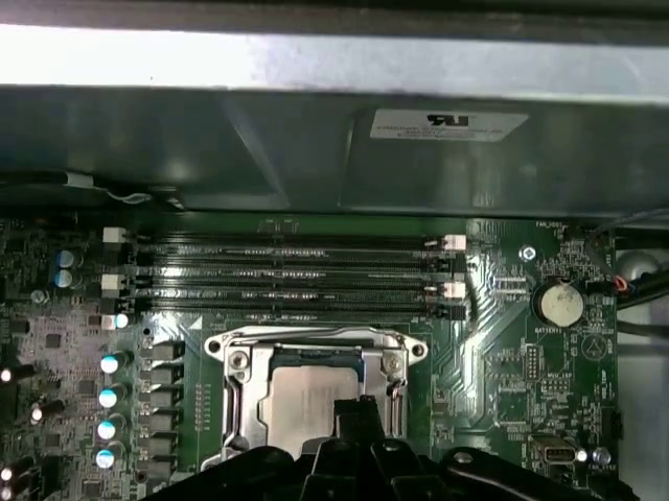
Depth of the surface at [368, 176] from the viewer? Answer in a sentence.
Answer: The camera is separated from the surface at [368, 176] by 13.0 cm.
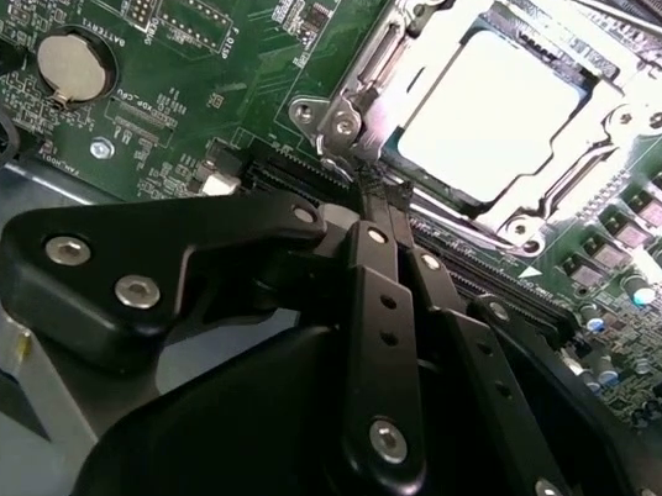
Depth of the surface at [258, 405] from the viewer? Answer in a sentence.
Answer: The camera is separated from the surface at [258, 405] by 6.9 cm.
